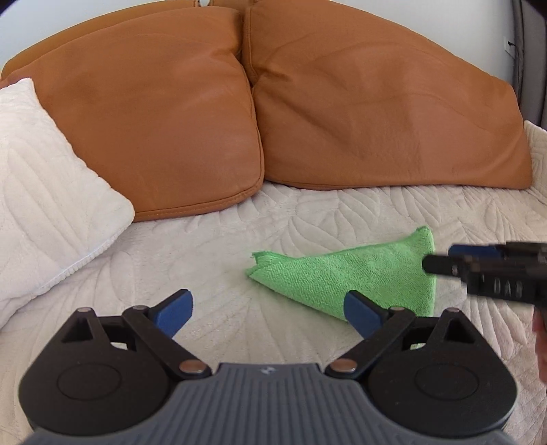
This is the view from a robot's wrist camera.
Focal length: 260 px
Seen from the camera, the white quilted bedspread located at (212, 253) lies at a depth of 26.5 cm.
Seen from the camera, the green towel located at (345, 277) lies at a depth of 21.8 cm.
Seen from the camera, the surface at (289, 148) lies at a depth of 37.5 cm.
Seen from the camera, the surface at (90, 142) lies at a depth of 27.8 cm.
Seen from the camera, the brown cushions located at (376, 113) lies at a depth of 37.6 cm.
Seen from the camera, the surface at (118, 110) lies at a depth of 28.8 cm.
